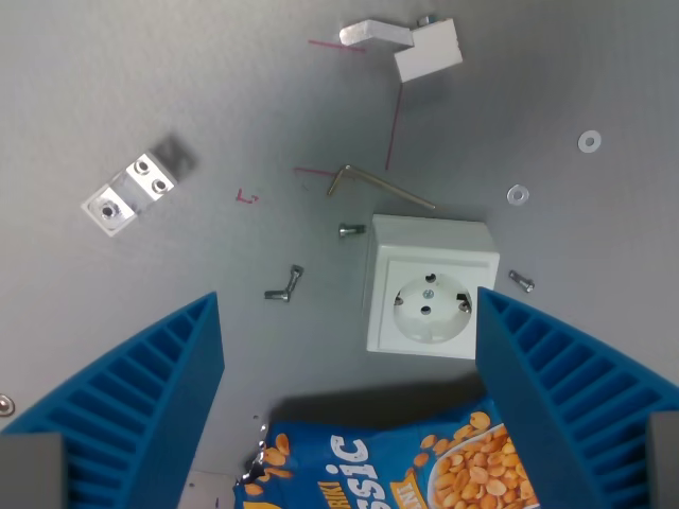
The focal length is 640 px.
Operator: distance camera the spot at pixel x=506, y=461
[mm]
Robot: 329 millimeters.
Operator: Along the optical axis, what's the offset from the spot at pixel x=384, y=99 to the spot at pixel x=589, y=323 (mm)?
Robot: 49 millimeters.
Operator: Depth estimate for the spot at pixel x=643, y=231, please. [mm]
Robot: 306 millimeters.
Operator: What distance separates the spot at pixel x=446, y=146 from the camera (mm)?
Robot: 287 millimeters.
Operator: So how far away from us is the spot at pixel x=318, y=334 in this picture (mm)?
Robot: 327 millimeters.
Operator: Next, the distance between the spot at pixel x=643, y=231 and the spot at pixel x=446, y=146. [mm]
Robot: 104 millimeters.
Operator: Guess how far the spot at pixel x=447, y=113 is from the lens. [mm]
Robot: 281 millimeters.
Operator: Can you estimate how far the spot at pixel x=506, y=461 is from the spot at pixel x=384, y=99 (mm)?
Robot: 191 millimeters.
